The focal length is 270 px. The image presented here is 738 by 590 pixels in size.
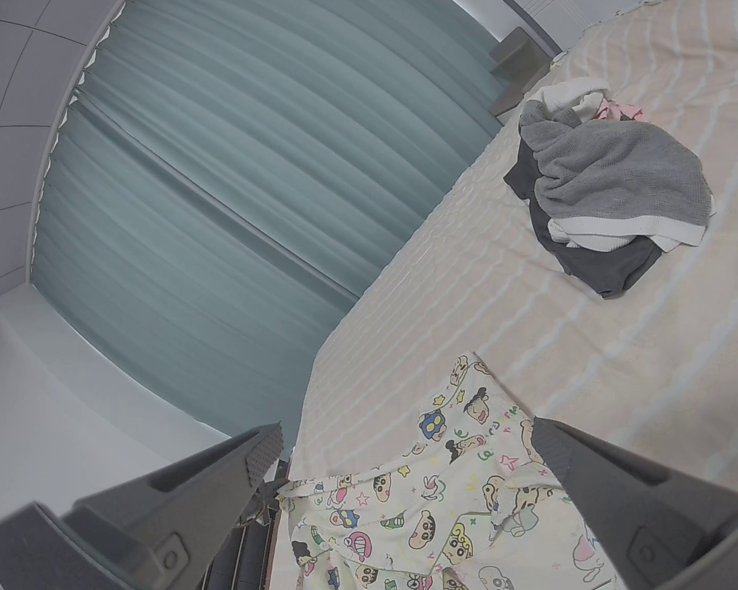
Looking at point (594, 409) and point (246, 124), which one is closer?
point (594, 409)

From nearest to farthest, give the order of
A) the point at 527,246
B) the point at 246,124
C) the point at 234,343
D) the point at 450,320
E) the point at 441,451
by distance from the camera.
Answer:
the point at 441,451 < the point at 527,246 < the point at 450,320 < the point at 246,124 < the point at 234,343

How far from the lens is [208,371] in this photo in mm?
1764

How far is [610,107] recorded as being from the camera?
273 mm

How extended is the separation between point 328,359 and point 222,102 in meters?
1.430

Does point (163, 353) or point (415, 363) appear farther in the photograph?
point (163, 353)

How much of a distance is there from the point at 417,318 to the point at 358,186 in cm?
93.9

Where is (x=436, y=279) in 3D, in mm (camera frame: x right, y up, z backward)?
(179, 42, -699)

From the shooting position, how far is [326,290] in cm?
154.1

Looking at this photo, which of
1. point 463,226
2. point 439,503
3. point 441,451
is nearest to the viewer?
point 439,503

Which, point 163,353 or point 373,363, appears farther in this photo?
point 163,353

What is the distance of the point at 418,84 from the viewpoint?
1.155m

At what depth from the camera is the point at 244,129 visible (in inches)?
47.72

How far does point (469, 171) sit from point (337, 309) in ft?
3.386

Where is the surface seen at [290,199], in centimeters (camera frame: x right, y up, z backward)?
(-41.9, 50.0, -135.8)

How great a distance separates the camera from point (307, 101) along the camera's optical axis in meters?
1.176

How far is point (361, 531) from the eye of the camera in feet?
1.124

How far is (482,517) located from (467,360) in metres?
0.234

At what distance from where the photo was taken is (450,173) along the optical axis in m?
1.332

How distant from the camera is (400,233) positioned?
144.2 centimetres

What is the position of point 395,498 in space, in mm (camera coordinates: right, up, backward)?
(34, -317, -356)

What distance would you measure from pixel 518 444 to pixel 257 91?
169.2 cm

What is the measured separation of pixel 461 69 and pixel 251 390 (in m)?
2.459
